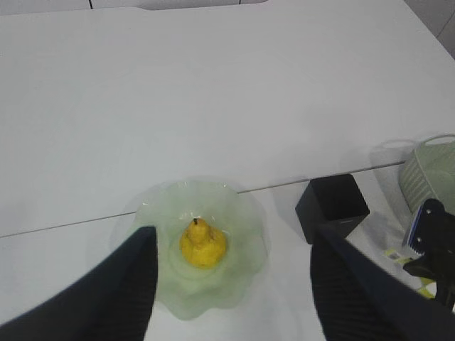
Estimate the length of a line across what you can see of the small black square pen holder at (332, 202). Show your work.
Real size ≈ 11.9 cm
Edges: (298, 219), (362, 196)
Size in pixels = √((362 - 298)² + (219 - 196)²) = 68 px
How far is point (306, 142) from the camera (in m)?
0.736
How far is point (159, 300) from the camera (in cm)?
51.0
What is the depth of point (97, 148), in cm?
68.7
